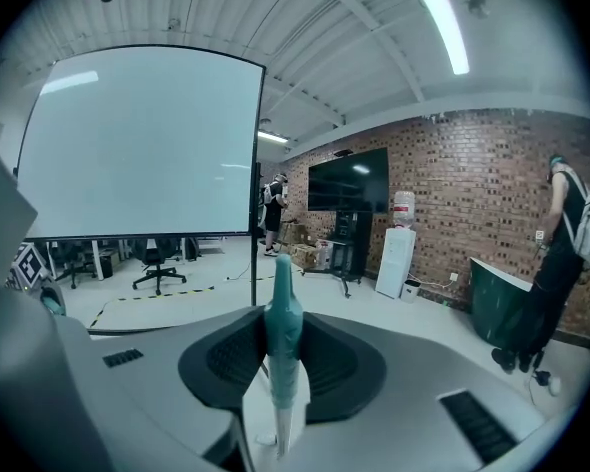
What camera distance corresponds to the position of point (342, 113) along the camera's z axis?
2.286 metres

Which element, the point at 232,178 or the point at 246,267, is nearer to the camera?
the point at 232,178

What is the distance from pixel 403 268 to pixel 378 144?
6.006 feet

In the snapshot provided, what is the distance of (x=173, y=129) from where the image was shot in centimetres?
39.1

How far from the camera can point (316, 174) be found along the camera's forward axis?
2137 mm

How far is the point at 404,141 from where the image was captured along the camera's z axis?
166.6 cm

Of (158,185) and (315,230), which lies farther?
(315,230)

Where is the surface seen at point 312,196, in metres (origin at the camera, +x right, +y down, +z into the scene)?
(0.266, -0.594, 2.226)

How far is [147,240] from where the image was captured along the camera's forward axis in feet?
3.659

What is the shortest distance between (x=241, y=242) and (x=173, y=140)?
384.7 centimetres

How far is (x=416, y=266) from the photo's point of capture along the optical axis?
1701 millimetres

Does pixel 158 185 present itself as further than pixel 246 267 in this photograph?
No

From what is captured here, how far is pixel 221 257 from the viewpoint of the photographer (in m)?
2.641

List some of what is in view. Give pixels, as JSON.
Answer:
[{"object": "curved projection screen", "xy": [140, 141]}, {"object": "person", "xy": [561, 251]}]

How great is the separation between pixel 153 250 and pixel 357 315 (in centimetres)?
212.8

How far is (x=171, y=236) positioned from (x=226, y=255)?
2536 mm

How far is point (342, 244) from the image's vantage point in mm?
1774

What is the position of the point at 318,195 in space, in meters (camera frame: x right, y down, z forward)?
(0.342, -0.585, 2.134)
